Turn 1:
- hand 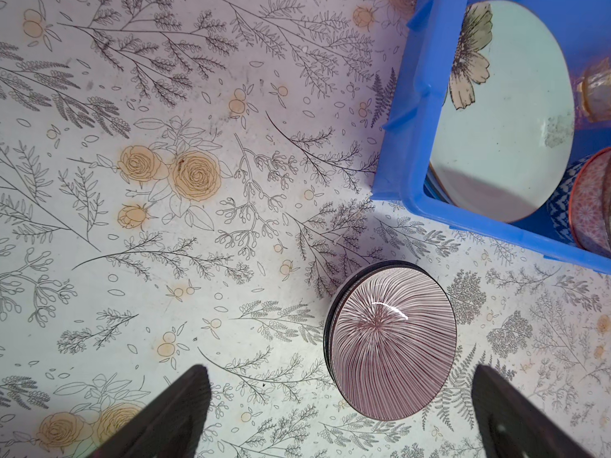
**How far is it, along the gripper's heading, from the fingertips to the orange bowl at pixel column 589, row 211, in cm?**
18.4 cm

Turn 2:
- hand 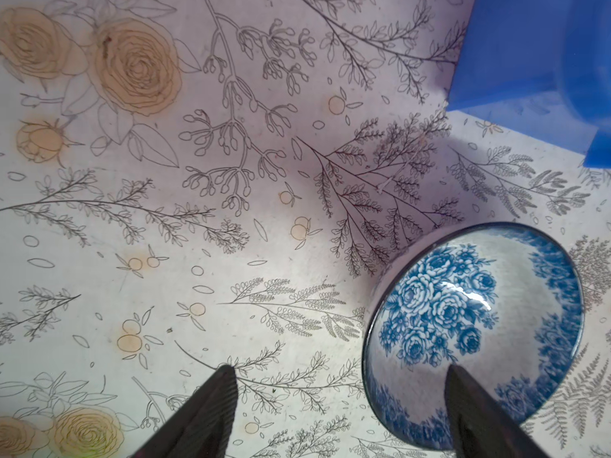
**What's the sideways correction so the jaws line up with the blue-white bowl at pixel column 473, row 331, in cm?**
8.6 cm right

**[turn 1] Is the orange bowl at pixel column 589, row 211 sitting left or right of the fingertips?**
right

